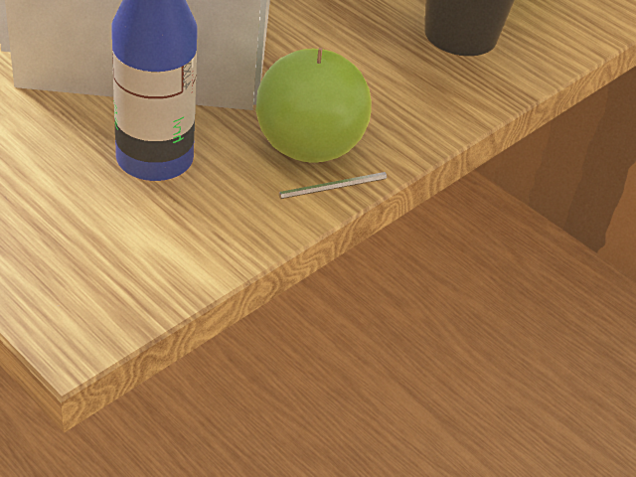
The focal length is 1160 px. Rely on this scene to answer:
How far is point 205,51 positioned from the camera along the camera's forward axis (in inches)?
29.29

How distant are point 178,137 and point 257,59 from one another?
90mm

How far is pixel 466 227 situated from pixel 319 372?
1.350ft

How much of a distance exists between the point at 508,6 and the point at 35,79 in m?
0.331

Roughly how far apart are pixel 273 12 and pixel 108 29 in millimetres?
165

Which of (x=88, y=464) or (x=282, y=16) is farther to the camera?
(x=88, y=464)

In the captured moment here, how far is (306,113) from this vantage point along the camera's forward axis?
27.46 inches

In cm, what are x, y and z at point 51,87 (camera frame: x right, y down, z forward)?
(-17.7, -10.0, 76.9)

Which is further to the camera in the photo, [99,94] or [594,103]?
[594,103]

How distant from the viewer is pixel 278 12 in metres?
0.862

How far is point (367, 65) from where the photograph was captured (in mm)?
825

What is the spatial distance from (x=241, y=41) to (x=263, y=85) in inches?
1.61

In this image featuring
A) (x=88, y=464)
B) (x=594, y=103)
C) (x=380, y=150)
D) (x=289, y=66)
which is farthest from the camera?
(x=594, y=103)

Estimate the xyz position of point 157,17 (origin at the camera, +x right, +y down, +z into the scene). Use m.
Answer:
(-0.089, -0.122, 0.643)

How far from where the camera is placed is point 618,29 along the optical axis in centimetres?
89.0

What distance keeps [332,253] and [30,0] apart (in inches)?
9.64

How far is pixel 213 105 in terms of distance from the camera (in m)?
0.775

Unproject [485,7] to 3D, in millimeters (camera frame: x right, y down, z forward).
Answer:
(117, -161, 809)

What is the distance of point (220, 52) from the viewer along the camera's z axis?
2.442ft

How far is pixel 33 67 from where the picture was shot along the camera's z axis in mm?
757

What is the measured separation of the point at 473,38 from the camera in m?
0.832

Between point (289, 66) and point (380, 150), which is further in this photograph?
point (380, 150)

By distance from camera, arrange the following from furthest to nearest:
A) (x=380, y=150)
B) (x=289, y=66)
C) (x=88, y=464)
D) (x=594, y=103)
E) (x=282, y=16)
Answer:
(x=594, y=103), (x=88, y=464), (x=282, y=16), (x=380, y=150), (x=289, y=66)
